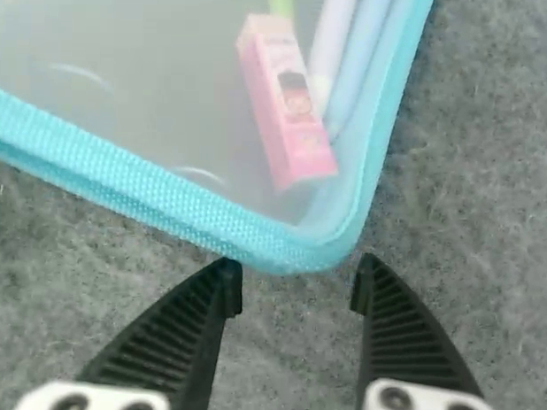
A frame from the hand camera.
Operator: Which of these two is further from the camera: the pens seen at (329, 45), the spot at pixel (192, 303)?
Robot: pens seen at (329, 45)
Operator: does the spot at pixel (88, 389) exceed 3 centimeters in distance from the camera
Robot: yes
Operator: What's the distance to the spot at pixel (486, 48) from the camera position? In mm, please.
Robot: 193
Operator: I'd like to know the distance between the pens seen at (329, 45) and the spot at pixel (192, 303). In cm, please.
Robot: 12.2
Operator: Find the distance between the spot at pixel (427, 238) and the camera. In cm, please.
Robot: 18.8
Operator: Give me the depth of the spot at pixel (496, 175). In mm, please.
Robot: 193
